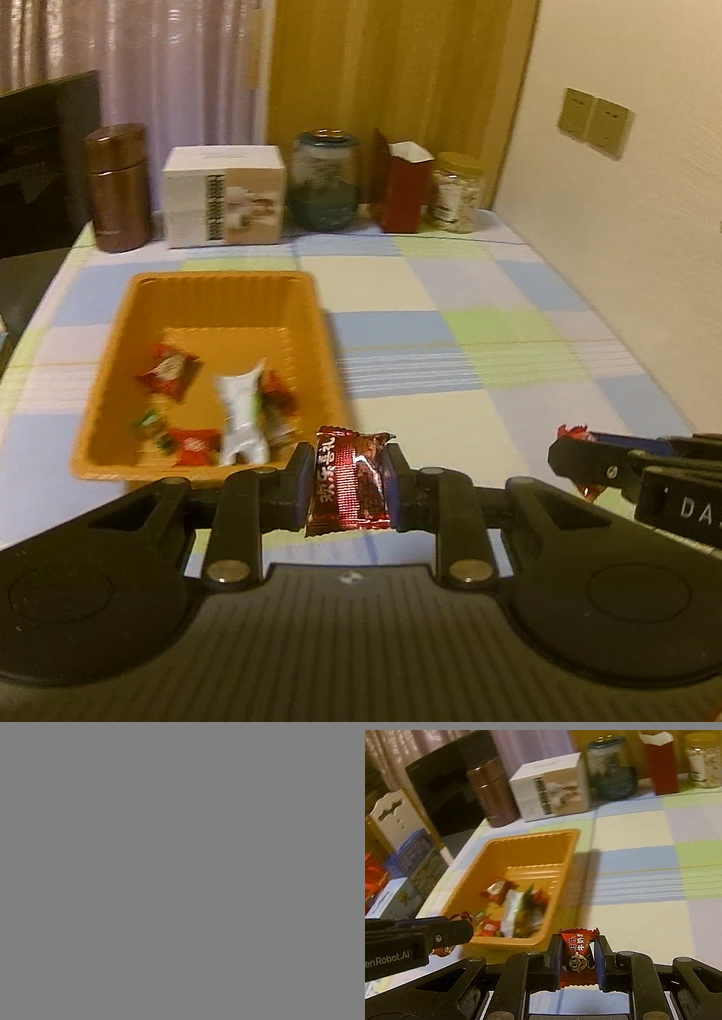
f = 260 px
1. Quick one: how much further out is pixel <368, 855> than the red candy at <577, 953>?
About 103.0cm.
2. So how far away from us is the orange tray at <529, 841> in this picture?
Depth: 53.9cm.
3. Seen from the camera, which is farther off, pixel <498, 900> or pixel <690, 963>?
I'd go with pixel <498, 900>.
